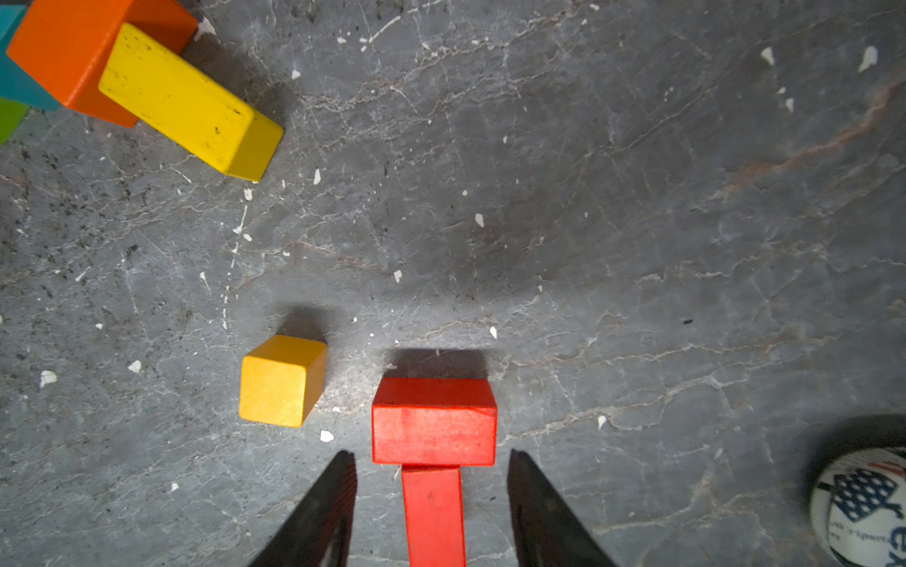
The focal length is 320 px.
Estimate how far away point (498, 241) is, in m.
0.165
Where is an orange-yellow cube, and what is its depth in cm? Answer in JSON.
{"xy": [281, 388], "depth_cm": 14.7}
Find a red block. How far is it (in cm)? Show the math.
Location: (432, 416)
Edge pixels: (372, 420), (496, 423)
Span in the image = sqrt((496 - 372)**2 + (423 - 420)**2) = 124 px
Actual span ~ 5.9 cm
Distance from the camera = focal length * actual span / span in the image = 320 * 5.9 / 124 = 15.2 cm
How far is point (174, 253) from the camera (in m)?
0.167
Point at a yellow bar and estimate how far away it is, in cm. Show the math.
Location: (158, 87)
Edge pixels: (168, 136), (208, 77)
Span in the image = sqrt((208 - 168)**2 + (136 - 77)**2) = 71 px
Actual span ~ 2.8 cm
Distance from the camera = focal length * actual span / span in the image = 320 * 2.8 / 71 = 12.6 cm
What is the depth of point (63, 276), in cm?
16.9
